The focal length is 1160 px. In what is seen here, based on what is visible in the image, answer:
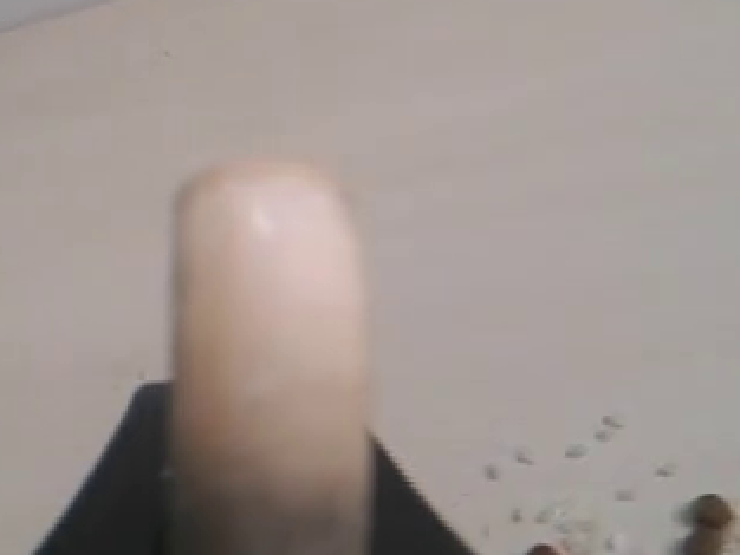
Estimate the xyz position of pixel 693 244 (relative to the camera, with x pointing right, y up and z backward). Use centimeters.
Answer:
(8.6, 1.0, -32.8)

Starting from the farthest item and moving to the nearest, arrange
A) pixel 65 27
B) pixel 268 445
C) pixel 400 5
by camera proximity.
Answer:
pixel 65 27
pixel 400 5
pixel 268 445

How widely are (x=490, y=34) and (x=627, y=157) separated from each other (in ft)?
0.32

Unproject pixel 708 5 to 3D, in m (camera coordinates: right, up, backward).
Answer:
(0.113, 0.092, -0.405)

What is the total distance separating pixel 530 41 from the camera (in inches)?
16.70

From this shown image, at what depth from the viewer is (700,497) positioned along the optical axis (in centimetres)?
27.1

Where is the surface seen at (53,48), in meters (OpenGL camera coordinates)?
(-0.156, 0.112, -0.555)

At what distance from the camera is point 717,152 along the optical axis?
0.35m

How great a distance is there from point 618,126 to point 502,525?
147 mm

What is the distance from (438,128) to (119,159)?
5.27 inches

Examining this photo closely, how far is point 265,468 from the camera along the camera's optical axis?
7.3 cm

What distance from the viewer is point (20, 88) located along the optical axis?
53.3 centimetres

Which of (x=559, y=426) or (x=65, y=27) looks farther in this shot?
(x=65, y=27)

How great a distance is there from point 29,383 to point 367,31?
198mm

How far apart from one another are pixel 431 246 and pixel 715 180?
3.21 inches

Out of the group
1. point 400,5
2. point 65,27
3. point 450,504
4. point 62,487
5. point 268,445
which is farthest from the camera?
point 65,27

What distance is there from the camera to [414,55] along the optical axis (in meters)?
0.44

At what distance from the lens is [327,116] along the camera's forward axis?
1.413ft

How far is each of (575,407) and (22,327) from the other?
193 millimetres

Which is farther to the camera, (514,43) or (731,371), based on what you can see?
(514,43)

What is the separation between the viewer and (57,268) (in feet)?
1.36

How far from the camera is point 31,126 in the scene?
502 millimetres

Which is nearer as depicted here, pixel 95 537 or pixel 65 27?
pixel 95 537
